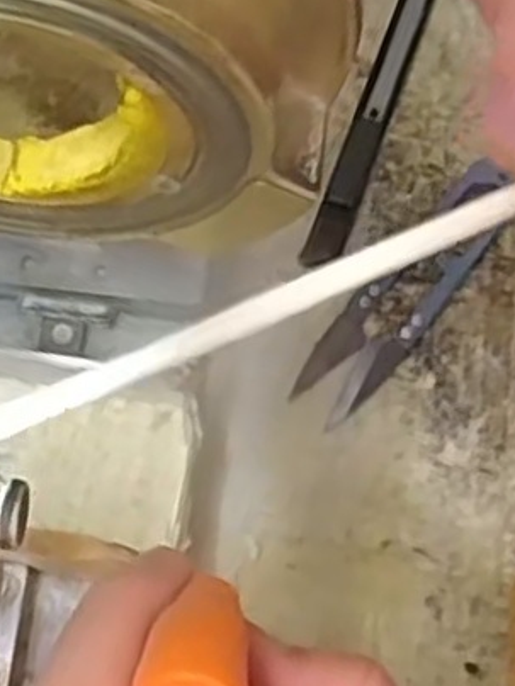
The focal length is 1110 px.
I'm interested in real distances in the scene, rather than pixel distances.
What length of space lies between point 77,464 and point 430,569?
104 mm

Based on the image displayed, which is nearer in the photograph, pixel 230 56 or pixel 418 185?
pixel 230 56

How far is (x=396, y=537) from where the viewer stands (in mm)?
320

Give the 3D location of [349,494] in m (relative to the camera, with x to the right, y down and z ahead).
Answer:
(0.026, 0.044, 0.322)

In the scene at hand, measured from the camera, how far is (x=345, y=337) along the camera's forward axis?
0.34 m

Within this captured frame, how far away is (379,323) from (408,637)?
92mm

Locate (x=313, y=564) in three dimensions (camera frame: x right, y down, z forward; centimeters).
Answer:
(1.5, 6.2, 31.4)

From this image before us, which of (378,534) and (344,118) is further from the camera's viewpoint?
(344,118)

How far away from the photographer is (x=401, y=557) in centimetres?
31.7

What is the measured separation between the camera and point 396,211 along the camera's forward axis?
35.4 centimetres

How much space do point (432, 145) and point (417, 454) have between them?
0.10m

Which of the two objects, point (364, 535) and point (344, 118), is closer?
point (364, 535)

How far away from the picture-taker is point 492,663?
1.021 feet

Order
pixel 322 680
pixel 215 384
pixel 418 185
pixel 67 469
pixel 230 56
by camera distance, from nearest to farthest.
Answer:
pixel 230 56 < pixel 322 680 < pixel 67 469 < pixel 215 384 < pixel 418 185

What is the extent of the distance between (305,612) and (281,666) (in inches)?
4.07

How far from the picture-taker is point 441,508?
0.32 meters

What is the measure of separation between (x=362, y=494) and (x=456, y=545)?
29 mm

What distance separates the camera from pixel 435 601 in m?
0.31

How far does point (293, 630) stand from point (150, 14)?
20.2 cm

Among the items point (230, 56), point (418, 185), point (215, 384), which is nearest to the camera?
point (230, 56)

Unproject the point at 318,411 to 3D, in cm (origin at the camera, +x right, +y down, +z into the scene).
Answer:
(1.8, 2.0, 32.7)

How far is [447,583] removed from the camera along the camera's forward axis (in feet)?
1.04

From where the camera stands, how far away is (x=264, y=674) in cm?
21.2
